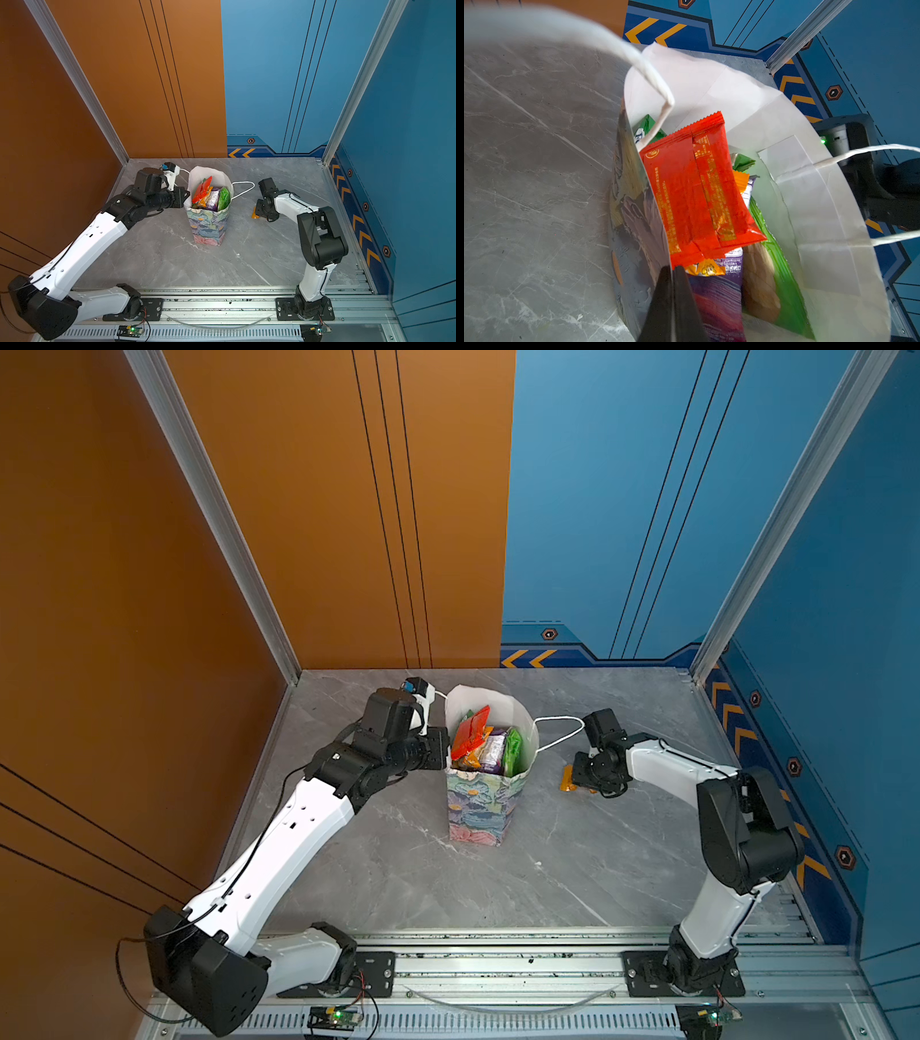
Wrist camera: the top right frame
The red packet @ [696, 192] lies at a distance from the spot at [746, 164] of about 0.10 m.
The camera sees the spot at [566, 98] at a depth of 0.35 m.
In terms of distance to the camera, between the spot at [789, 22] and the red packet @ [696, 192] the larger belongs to the spot at [789, 22].
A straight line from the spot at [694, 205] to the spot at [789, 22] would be 0.76 m long.
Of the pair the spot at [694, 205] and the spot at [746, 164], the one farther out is the spot at [746, 164].
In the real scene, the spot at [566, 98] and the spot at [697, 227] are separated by 0.37 m, point to point.
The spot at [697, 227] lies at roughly 0.13 m from the camera.
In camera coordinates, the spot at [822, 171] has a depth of 0.20 m.
